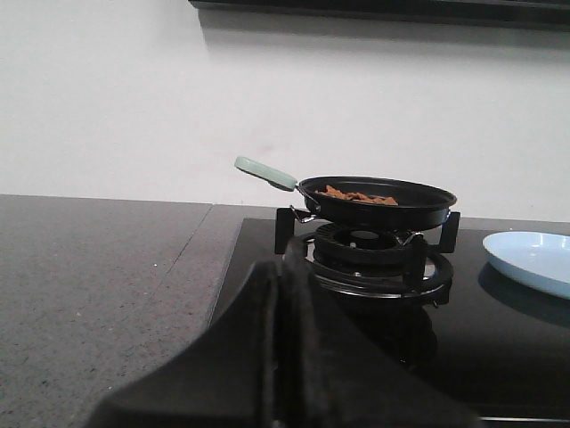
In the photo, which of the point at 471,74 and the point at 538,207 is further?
the point at 538,207

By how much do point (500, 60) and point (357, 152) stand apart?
26.7cm

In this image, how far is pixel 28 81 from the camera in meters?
0.714

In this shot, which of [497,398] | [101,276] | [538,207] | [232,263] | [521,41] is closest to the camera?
[497,398]

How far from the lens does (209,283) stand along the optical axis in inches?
17.18

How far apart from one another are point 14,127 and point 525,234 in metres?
0.795

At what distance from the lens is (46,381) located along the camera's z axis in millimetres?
280

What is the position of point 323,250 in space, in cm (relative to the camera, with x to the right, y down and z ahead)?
(4.0, 5.9, 45.9)

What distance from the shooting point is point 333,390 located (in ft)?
0.201

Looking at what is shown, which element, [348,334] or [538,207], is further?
[538,207]

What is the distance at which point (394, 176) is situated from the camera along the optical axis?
2.483ft

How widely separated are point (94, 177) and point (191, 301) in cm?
45.0

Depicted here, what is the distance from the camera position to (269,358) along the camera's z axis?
3.20 inches

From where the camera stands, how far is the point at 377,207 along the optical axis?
395mm

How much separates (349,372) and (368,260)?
37.5 cm

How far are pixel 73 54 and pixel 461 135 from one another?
2.128 ft

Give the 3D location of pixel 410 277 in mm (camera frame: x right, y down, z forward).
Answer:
(117, 78, 411)

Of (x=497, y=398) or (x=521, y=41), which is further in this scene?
(x=521, y=41)

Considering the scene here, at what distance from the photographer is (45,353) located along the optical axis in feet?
1.017

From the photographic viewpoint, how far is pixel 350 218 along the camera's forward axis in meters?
0.410

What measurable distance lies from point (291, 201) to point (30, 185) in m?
0.449

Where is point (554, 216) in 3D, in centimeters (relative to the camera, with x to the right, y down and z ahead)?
(47.3, 3.8, 77.6)

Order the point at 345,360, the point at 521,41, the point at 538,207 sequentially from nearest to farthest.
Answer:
the point at 345,360, the point at 521,41, the point at 538,207
